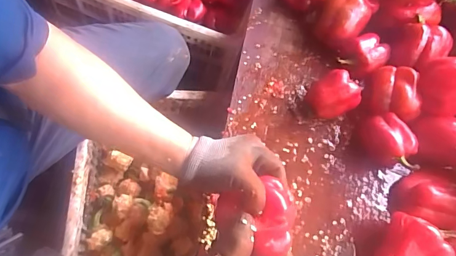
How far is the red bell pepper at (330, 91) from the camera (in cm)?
57.3
